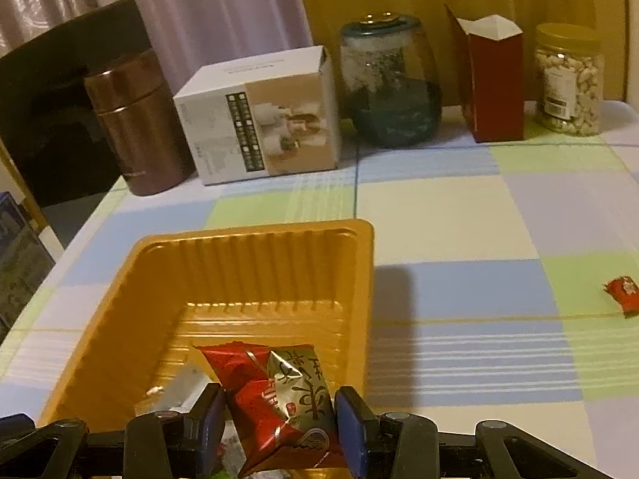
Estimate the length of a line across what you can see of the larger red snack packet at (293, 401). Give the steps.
Physical size ≈ 3.2 cm
Endpoints: (231, 415), (330, 394)
Apparent size = sqrt((330 - 231)^2 + (415 - 394)^2) = 101 px
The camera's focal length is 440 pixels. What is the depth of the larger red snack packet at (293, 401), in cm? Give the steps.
Distance = focal length * physical size / apparent size = 440 * 3.2 / 101 = 13.9 cm
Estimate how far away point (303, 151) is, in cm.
53.1
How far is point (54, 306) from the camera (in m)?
0.476
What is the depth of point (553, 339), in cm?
28.5
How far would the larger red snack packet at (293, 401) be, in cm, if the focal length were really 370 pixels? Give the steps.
Distance = focal length * physical size / apparent size = 370 * 3.2 / 101 = 11.7 cm
